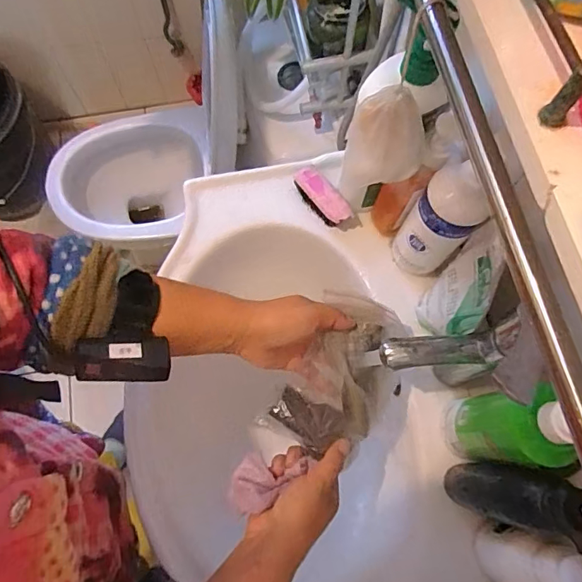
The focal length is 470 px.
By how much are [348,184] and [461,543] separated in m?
0.385

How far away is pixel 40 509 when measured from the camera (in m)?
0.321

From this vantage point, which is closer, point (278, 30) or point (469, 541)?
point (469, 541)

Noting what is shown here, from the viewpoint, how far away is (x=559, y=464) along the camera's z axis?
38.2 cm

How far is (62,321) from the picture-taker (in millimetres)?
361

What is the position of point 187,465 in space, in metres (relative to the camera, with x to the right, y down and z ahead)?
(-0.118, 0.196, 0.544)

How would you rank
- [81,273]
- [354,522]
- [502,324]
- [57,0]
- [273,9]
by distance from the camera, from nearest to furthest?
[81,273] < [502,324] < [354,522] < [273,9] < [57,0]

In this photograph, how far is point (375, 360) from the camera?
1.554ft

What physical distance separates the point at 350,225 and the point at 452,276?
161 mm

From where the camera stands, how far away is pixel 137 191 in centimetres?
143.0

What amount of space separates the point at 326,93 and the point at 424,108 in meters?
0.410

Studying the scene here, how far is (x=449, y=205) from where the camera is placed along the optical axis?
0.451 m

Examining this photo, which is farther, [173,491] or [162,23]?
[162,23]

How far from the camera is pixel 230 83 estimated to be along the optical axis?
108.4cm

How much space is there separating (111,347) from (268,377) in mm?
217

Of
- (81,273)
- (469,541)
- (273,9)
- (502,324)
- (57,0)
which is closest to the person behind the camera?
(81,273)

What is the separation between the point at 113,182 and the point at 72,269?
1129 millimetres

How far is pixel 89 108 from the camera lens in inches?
67.68

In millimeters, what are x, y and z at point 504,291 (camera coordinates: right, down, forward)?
(185, 0, 414)

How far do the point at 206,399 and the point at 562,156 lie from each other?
443 millimetres

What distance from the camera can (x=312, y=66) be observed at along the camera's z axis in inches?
29.06

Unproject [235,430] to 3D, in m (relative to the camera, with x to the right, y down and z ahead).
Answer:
(-0.064, 0.159, 0.550)

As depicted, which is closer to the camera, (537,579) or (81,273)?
(81,273)
